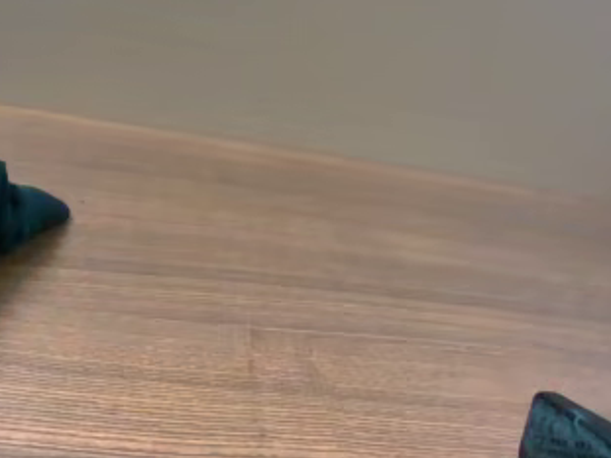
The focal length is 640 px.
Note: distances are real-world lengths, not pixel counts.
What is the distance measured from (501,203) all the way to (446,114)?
0.104 m

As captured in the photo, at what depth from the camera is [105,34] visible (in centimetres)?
54.8

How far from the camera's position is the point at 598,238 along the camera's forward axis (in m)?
0.657

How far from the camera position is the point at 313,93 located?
0.619 metres

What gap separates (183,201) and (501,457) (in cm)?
28.2

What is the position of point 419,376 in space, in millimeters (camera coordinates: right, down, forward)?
(67, 89, 402)

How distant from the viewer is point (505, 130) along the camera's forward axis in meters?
0.683

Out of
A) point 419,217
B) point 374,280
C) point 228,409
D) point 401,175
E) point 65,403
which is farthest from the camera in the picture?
point 401,175

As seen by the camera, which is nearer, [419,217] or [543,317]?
[543,317]

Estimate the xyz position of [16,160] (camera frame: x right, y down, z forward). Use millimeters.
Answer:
(-231, -55, 483)

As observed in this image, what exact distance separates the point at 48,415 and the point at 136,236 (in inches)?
6.66

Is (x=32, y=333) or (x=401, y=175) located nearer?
(x=32, y=333)

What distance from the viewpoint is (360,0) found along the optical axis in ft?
1.891

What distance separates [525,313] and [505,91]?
0.255 meters

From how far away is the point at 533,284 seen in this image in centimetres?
54.3

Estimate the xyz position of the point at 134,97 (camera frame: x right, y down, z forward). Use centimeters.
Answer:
(-16.3, -12.5, 58.7)

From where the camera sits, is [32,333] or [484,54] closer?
[32,333]

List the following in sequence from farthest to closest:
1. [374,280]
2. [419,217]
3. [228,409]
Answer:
[419,217], [374,280], [228,409]

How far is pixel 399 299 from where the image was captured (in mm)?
468

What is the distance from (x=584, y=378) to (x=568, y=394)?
0.027 metres

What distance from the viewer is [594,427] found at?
0.284 feet

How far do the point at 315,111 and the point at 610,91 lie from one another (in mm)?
300

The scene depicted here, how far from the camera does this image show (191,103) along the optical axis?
0.602 metres
